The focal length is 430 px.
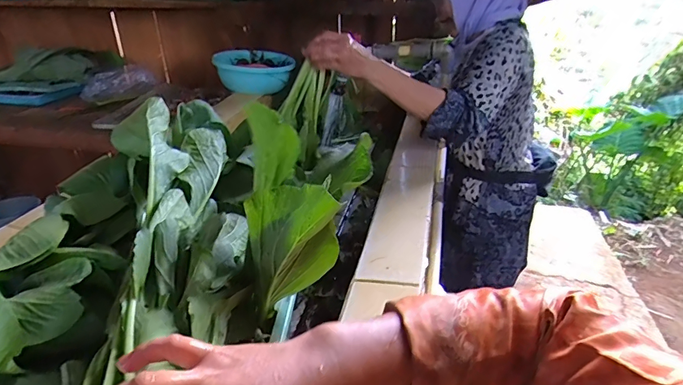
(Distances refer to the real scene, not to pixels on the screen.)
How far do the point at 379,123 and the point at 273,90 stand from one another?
40.2cm

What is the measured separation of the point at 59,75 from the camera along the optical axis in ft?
6.06

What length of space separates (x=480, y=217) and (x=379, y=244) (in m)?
0.55

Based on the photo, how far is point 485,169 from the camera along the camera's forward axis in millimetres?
1083

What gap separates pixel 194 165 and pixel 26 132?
4.131ft

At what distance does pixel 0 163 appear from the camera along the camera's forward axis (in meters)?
2.28

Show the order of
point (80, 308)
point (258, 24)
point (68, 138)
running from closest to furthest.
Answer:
point (80, 308), point (68, 138), point (258, 24)

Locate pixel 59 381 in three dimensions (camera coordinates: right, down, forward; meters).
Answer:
(-0.249, 0.167, 0.376)

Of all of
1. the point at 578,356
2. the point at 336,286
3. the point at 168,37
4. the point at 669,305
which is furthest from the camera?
the point at 669,305

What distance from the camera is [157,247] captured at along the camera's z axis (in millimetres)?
432

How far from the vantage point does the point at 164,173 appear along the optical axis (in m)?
0.55

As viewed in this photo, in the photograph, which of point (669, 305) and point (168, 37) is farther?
point (669, 305)

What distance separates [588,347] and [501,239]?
901mm

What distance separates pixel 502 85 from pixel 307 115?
1.373ft

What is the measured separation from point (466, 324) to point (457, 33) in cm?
94.8

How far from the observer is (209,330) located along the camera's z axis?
363mm

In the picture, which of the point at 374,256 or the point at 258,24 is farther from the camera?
the point at 258,24

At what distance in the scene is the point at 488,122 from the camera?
0.92 meters

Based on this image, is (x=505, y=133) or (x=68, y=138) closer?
(x=505, y=133)

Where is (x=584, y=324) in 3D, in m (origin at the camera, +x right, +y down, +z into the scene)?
(0.176, 0.095, 0.308)

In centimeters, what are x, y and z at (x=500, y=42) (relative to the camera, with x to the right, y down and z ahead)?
(34.6, -32.8, 93.1)

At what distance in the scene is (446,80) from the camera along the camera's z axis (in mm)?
1056

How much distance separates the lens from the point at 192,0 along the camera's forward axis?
141.7 centimetres
